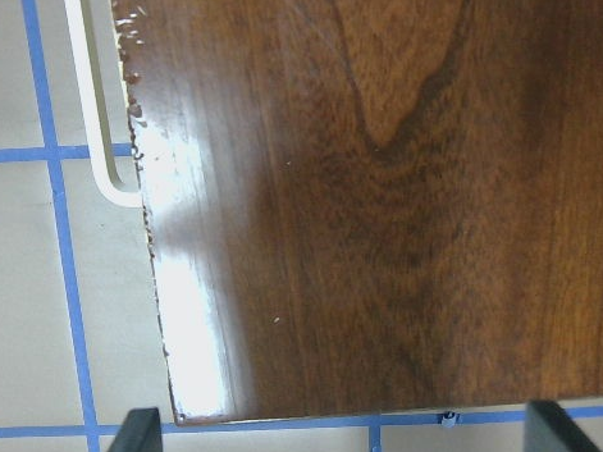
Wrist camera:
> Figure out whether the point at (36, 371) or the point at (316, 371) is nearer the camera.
the point at (316, 371)
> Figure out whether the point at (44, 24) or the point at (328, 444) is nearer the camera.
the point at (44, 24)
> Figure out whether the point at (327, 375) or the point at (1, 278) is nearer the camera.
the point at (327, 375)
